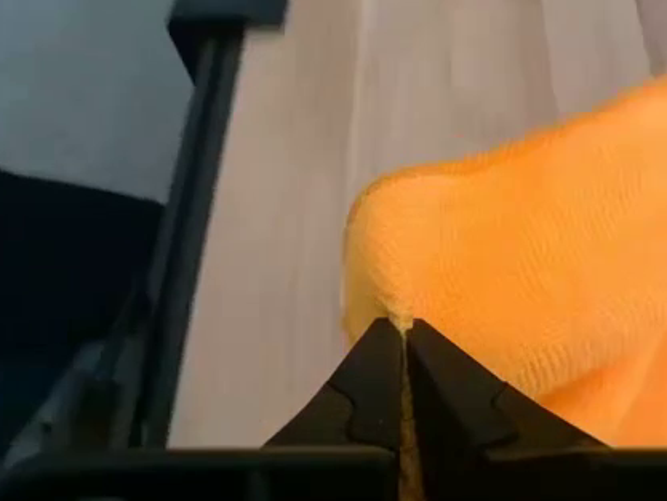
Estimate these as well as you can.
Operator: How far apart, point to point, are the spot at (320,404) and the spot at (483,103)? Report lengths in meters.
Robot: 0.204 meters
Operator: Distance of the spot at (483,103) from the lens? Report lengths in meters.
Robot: 0.237 meters
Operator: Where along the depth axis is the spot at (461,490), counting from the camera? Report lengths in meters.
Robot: 0.068 meters
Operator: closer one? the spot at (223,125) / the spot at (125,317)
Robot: the spot at (125,317)
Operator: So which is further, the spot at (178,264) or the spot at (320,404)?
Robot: the spot at (178,264)
